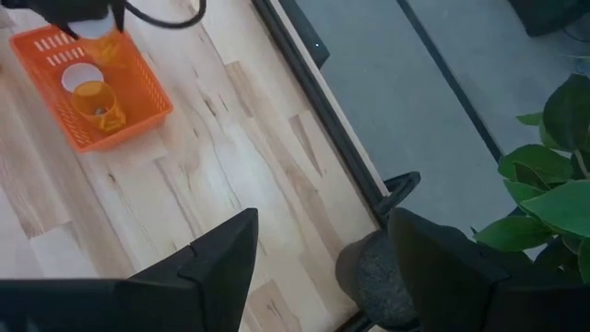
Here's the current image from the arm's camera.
Q: in the photo, which way should the gripper shift sideways to get out of the way of the orange basket near (48, 51)?
A: Right
Q: Which side should the gripper move toward to decrease its distance from the white cap near (90, 29)?
A: Left
